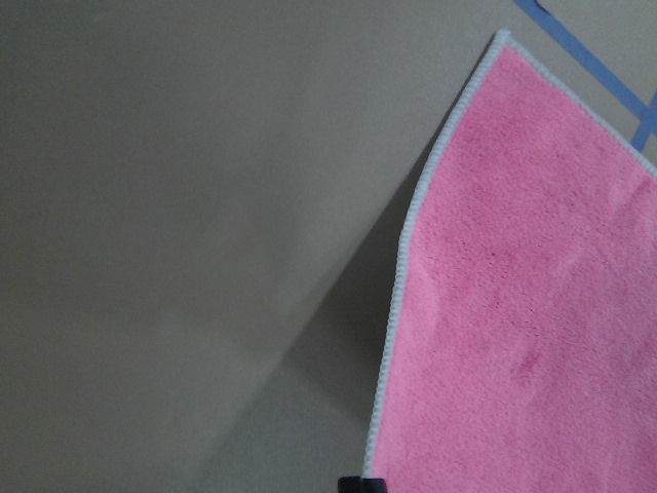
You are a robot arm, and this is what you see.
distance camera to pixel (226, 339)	21.4 cm.
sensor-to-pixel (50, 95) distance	18.6 cm.
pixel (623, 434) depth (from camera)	28.1 cm.
